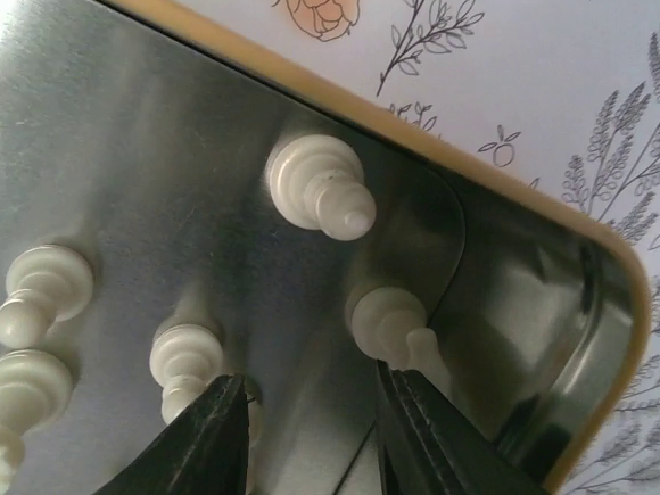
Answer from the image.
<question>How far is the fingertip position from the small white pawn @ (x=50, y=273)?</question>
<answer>59 millimetres</answer>
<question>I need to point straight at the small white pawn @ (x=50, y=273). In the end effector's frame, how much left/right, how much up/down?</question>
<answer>left by 53 millimetres / up by 23 millimetres</answer>
